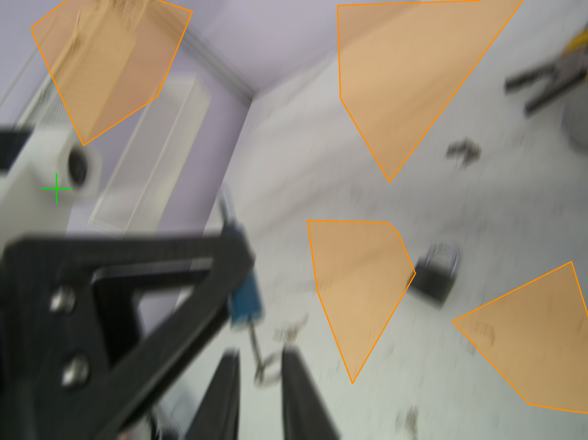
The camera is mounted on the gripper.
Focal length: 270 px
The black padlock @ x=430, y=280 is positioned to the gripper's right.
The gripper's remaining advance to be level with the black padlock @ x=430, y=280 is 13.0cm.
